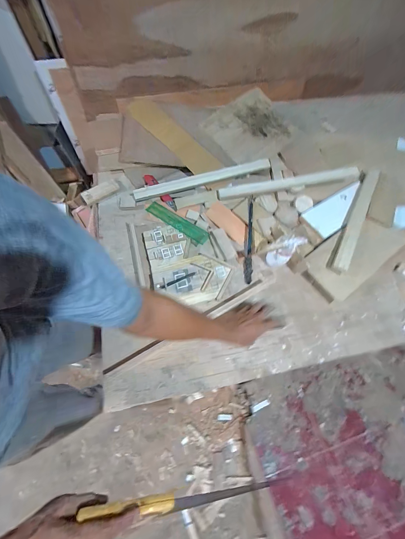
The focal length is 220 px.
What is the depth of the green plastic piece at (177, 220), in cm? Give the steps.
Edge pixels: (149, 204), (207, 241)
Real size ≈ 22.7 cm
Apparent size = √((207 − 149)² + (241 − 204)²) = 69 px
Distance from the camera = focal length × real size / apparent size = 220 × 22.7 / 69 = 72.4 cm
